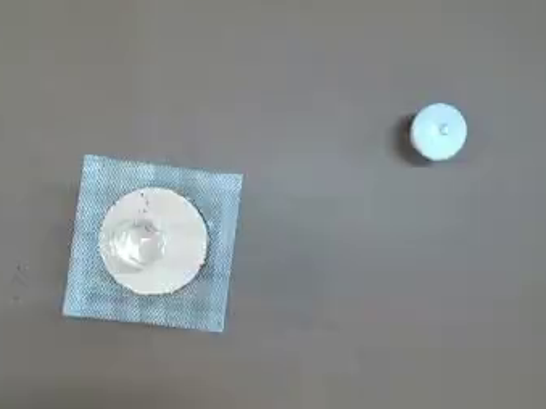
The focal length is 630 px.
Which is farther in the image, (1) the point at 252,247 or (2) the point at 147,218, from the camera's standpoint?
(1) the point at 252,247

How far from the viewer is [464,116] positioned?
25.18 inches

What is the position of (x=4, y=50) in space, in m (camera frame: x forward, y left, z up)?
(0.597, 0.260, 0.148)

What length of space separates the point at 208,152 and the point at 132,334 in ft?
0.631

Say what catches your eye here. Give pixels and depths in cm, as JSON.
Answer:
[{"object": "small stand", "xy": [153, 240], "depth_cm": 47.3}, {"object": "small white-capped bottle", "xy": [437, 132], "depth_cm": 60.6}]

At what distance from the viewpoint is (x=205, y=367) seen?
0.597 m

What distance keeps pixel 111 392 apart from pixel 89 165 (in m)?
0.239

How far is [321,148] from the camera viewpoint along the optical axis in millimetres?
623

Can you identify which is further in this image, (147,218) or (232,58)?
(232,58)

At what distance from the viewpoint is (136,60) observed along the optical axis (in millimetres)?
609

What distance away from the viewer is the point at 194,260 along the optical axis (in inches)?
18.97

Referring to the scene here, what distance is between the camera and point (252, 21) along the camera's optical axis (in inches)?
24.54

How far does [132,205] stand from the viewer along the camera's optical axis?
47.6 centimetres

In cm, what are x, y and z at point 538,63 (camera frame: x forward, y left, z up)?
(65.0, -25.6, 13.5)

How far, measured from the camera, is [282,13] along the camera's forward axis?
24.68 inches

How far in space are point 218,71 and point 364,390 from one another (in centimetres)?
34.3

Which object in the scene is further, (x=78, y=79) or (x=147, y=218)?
(x=78, y=79)

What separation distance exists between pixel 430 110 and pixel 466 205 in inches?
4.00
